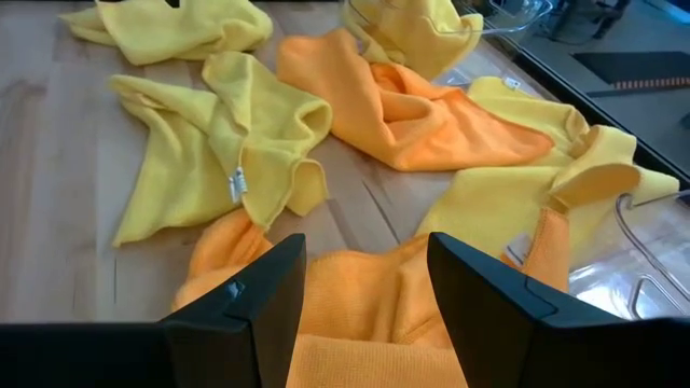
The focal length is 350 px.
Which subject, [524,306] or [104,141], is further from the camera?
[104,141]

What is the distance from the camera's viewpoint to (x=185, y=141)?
12.40 inches

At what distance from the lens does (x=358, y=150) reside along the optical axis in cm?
36.4

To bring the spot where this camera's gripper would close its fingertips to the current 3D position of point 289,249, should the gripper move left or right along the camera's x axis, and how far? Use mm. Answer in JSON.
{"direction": "left", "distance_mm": 24}

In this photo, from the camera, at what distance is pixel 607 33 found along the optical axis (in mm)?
3171

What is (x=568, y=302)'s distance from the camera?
0.215 feet

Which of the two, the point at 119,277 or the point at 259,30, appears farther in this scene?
the point at 259,30

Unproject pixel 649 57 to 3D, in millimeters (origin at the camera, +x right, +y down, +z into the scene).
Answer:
(2587, -1127, 2937)

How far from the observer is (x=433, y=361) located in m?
0.201

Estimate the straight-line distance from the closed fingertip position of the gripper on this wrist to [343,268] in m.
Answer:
0.145

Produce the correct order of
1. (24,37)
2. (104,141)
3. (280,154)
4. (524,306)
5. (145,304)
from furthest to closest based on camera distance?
(24,37), (104,141), (280,154), (145,304), (524,306)

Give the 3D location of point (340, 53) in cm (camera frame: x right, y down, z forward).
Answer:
(-0.3, -15.4, 39.3)

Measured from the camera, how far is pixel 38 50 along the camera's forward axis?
383 millimetres

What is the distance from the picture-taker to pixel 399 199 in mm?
330

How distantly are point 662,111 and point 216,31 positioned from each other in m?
3.027

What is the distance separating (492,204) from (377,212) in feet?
0.367

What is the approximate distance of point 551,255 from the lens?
22.4 centimetres

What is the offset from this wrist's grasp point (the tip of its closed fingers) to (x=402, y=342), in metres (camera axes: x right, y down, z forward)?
(0.026, 0.074, 0.105)

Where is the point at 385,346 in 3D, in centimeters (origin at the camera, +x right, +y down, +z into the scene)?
(2.5, 9.0, 20.3)

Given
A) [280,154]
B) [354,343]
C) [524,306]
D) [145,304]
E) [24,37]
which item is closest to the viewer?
[524,306]

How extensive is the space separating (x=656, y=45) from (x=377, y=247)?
423.6 centimetres

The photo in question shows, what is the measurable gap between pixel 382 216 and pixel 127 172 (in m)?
0.221

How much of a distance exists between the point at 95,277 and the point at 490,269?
0.258 metres

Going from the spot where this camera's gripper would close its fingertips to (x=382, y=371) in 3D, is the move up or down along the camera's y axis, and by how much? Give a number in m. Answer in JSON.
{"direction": "down", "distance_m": 0.082}

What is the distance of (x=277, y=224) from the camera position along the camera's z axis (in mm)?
288

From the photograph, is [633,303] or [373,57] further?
[373,57]

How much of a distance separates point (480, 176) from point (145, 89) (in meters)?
0.329
